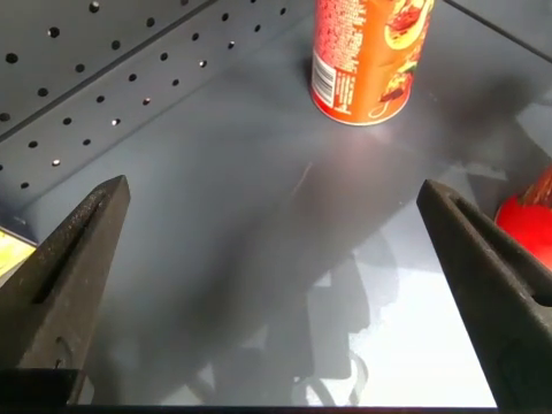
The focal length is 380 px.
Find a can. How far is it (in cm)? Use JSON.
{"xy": [370, 30], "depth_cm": 18.2}
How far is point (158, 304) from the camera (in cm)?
20.4
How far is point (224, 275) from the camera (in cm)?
20.7
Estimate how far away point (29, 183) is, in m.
0.230
